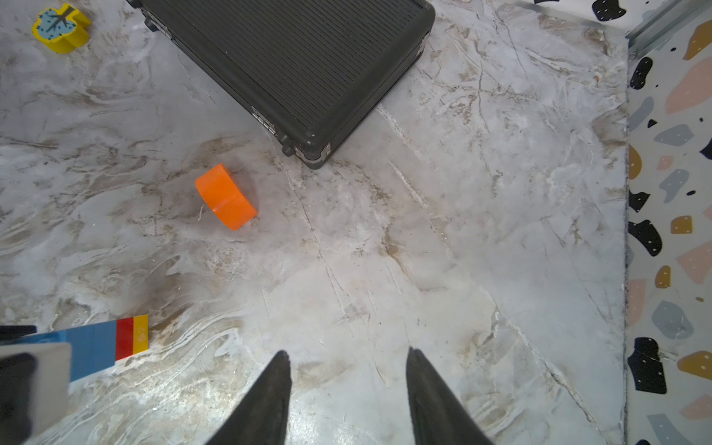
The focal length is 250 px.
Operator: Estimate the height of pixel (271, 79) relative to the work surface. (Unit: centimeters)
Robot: Its height is 6.3 cm.
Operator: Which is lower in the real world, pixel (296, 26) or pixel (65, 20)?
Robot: It's pixel (65, 20).
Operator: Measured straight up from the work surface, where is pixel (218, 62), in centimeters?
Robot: It's 6.1 cm up.
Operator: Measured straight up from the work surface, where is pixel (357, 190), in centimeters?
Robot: It's 0.0 cm up.
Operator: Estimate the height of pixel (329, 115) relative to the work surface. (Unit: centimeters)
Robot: Its height is 6.4 cm.
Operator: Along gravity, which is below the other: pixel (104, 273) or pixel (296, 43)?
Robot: Pixel (104, 273) is lower.
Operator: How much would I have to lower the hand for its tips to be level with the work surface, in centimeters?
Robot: The tips are 17.5 cm up.
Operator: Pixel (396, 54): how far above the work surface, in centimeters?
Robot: Its height is 6.5 cm.
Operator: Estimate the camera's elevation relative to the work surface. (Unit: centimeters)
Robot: It's 27.8 cm up.
